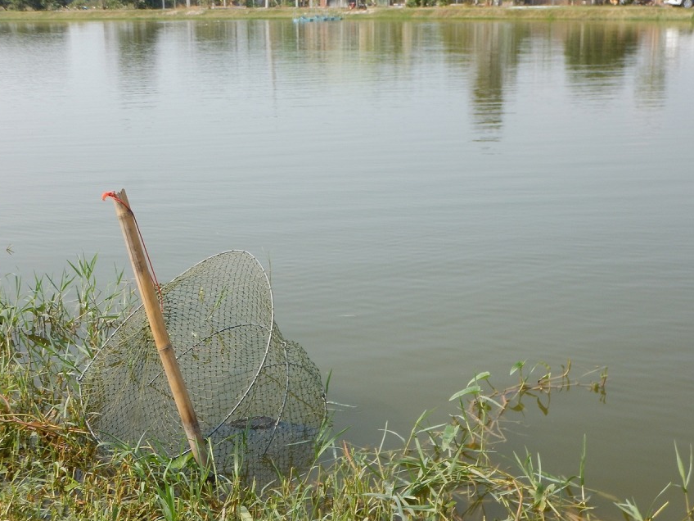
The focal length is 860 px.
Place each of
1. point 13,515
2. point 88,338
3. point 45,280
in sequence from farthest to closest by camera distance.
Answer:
point 45,280, point 88,338, point 13,515

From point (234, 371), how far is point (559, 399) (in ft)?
6.05

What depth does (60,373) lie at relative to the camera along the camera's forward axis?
4604 mm

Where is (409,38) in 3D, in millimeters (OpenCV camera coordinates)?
(2476, -8755, 33733)

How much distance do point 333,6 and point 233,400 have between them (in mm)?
65335

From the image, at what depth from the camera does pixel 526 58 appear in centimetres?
2337

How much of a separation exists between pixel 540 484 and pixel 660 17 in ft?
136

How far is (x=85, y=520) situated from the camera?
3.30m

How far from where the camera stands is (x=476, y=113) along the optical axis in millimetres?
14295

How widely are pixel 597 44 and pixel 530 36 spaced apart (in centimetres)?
559

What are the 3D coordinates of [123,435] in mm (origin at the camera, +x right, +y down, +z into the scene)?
(-1067, 836, 4116)

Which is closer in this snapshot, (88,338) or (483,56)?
(88,338)

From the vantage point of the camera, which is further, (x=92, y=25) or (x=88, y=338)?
(x=92, y=25)

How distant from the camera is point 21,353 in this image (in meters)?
5.06

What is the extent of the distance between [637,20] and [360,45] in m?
18.4

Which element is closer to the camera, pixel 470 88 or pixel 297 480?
pixel 297 480

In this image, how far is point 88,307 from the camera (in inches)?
220

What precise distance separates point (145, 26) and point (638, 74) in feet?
123

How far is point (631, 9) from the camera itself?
143 ft

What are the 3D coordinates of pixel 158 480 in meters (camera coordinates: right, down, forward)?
(-0.82, 0.95, 3.72)

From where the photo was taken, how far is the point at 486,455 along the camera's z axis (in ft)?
13.1

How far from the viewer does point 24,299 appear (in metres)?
6.16

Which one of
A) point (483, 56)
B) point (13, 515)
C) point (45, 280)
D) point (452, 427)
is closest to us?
point (13, 515)
